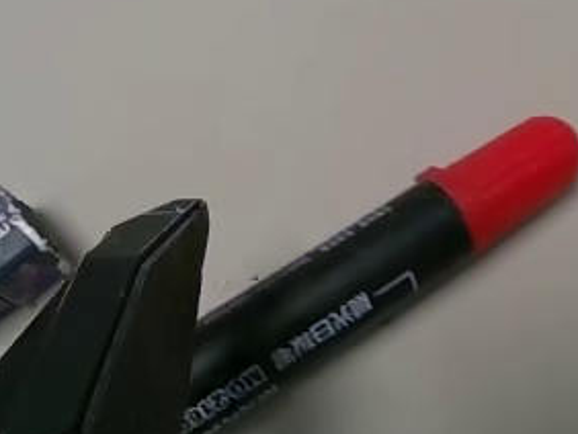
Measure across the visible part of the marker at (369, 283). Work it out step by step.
Actual span ≈ 1.9 cm
Edge pixels: (336, 235), (393, 318)
Span in pixels = sqrt((393 - 336)^2 + (318 - 235)^2) = 101 px
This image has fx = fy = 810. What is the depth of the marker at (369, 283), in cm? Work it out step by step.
Depth = focal length * actual span / span in pixels = 810 * 1.9 / 101 = 15.2 cm
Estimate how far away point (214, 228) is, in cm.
16.5
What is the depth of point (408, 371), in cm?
16.2
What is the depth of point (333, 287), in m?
0.15
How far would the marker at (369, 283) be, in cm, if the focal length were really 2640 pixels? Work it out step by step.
Depth = focal length * actual span / span in pixels = 2640 * 1.9 / 101 = 49.7 cm
